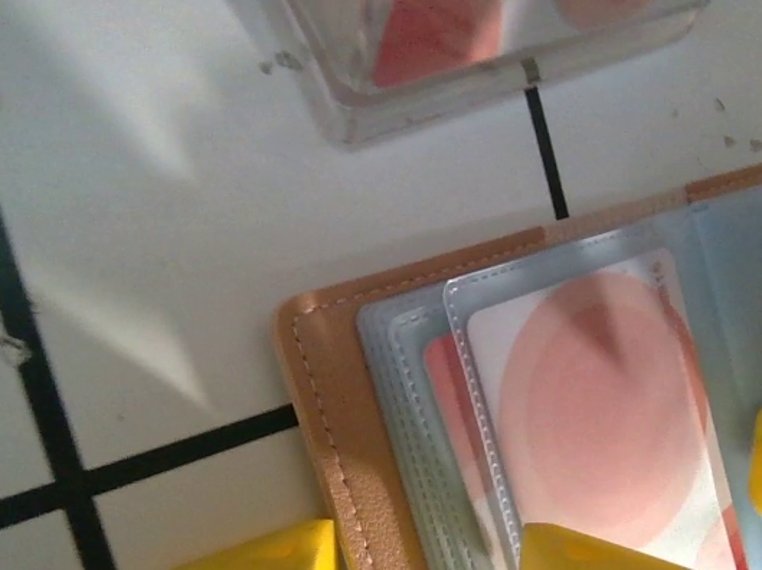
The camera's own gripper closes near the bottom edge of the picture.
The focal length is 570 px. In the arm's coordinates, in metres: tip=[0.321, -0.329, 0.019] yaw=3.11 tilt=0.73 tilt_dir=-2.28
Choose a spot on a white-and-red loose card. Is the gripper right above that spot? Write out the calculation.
White-and-red loose card: pixel (451, 38)
Going straight down, the gripper lands at: (427, 550)
Gap right in the picture ≈ 0.000 m
Gap up in the picture ≈ 0.085 m
Picture right, in the arm's axes = (cos(yaw), sin(yaw)) = (cos(3.11), sin(3.11)) = (-1.000, 0.032)
Picture up, in the arm's axes = (-sin(yaw), cos(yaw)) = (-0.032, -1.000)
Move = gap right × picture right + gap up × picture up = 0.000 × (-1.000, 0.032) + 0.085 × (-0.032, -1.000) = (-0.003, -0.085) m
New position = tip + move = (0.321, -0.329) + (-0.003, -0.085) = (0.318, -0.414) m
Length of the move = √((-0.003)² + (-0.085)²) = 0.085 m
Lined up (within 0.02 m)? 0.085 ≥ 0.02, so no
